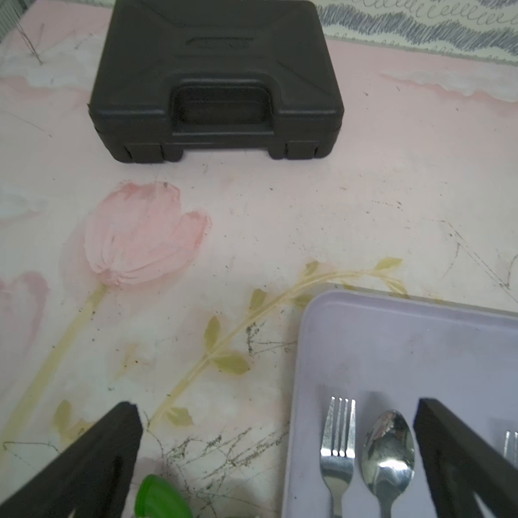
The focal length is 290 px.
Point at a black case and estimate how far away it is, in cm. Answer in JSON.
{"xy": [216, 76], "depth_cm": 27.7}
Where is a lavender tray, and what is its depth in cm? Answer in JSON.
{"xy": [495, 359], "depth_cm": 24.3}
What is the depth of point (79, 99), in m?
0.344
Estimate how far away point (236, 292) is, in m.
0.256
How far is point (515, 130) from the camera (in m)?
0.376
